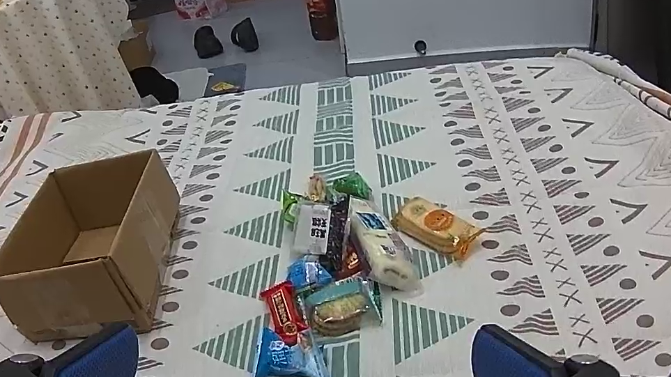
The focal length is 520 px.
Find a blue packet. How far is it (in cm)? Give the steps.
Location: (279, 359)
Edges: (258, 353), (323, 355)
Apparent span = √((323 - 258)² + (355 - 353)²) = 65 px
Physical span ≈ 5.5 cm
Depth = focal length × physical span / apparent span = 520 × 5.5 / 65 = 44.0 cm
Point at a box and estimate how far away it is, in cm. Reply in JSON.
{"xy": [116, 249], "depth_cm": 44.0}
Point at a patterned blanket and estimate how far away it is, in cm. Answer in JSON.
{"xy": [627, 247], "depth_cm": 44.9}
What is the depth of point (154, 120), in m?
0.873
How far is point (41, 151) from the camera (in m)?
0.869
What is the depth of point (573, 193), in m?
0.529
